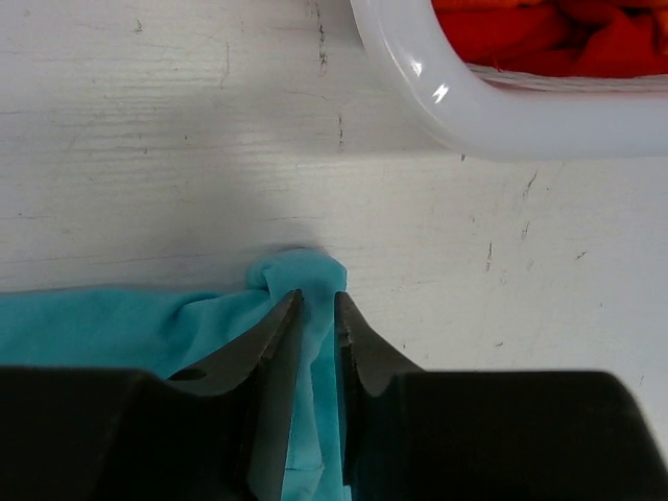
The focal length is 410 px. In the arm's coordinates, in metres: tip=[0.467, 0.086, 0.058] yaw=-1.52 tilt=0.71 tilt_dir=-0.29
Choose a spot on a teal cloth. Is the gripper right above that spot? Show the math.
Teal cloth: pixel (159, 333)
Going straight down, the gripper lands at: (311, 294)
Gap right in the image ≈ -0.058 m
Gap up in the image ≈ -0.016 m
Image right, in the arm's axes = (cos(yaw), sin(yaw)) = (cos(-1.52), sin(-1.52)) = (0.051, -0.999)
Image up, in the arm's axes = (-sin(yaw), cos(yaw)) = (0.999, 0.051)
Move = gap right × image right + gap up × image up = -0.058 × (0.051, -0.999) + (-0.016) × (0.999, 0.051) = (-0.019, 0.057) m
Goal = tip + move = (0.467, 0.086) + (-0.019, 0.057) = (0.448, 0.143) m
Distance to move = √((-0.019)² + 0.057²) = 0.060 m
Lined up (within 0.02 m)? 0.060 ≥ 0.02, so no
